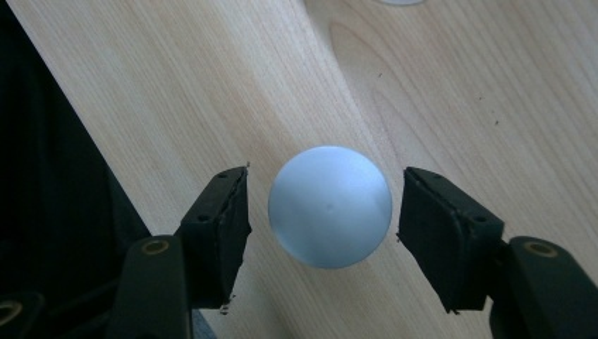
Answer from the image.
Does the camera see the spot at column 478, row 150 from a shorter distance than the white ball at column 329, row 206? Reply YES or NO.
=> NO.
Please report the distance between the lens and the spot at column 512, row 125.
=> 5.8 inches.
Give me the direct distance from the spot at column 282, row 300 to the spot at column 512, row 125.
=> 5.6 inches.
How far apart are the spot at column 357, row 41 and the white ball at column 329, row 206 in real space, point to point?
=> 3.6 inches.
The spot at column 357, row 41 is how far from the camera?
=> 5.9 inches.
what is distance of the spot at column 567, row 235 to the camera
=> 5.8 inches.
